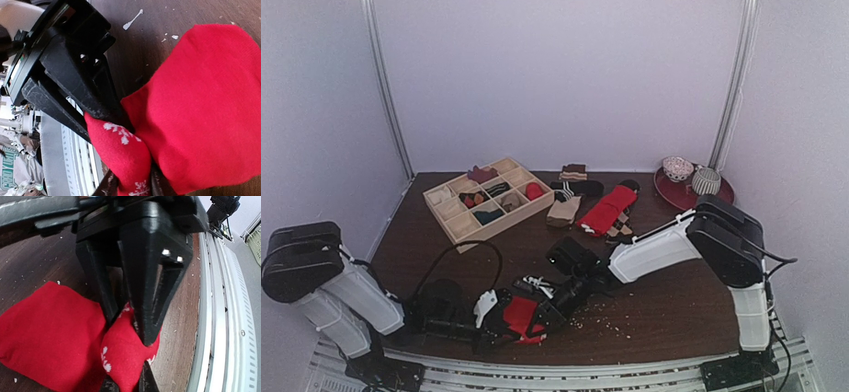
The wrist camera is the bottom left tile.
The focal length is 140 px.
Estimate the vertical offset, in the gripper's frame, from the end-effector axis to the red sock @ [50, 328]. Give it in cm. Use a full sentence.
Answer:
In the gripper frame, the red sock @ [50, 328]'s up/down displacement from the approach line is 2.2 cm up.
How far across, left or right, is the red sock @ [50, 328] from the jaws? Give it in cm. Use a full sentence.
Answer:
The left/right displacement of the red sock @ [50, 328] relative to the tool tip is 5.9 cm to the left.
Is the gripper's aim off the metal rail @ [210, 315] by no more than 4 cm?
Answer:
no
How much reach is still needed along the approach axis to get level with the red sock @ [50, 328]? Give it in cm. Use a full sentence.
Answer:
Ignoring sideways offset, the red sock @ [50, 328] is ahead of the fingertips along the gripper's pointing direction by 1.2 cm.
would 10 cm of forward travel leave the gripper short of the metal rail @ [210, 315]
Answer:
no
